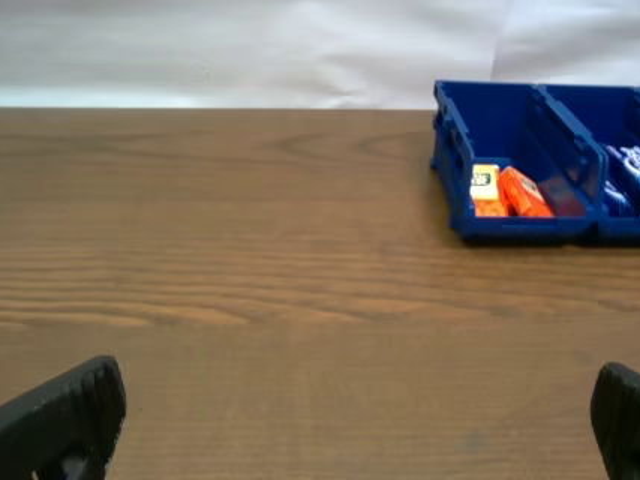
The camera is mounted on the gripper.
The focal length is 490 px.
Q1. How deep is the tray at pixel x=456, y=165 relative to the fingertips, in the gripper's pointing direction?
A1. Around 0.303 m.

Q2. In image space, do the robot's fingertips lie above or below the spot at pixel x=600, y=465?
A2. Above.

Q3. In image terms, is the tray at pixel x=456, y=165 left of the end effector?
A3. No.

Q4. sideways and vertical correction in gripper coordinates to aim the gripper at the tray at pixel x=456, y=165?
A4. Right by 0.068 m, down by 0.069 m.

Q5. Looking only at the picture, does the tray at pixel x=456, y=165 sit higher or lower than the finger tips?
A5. Higher.

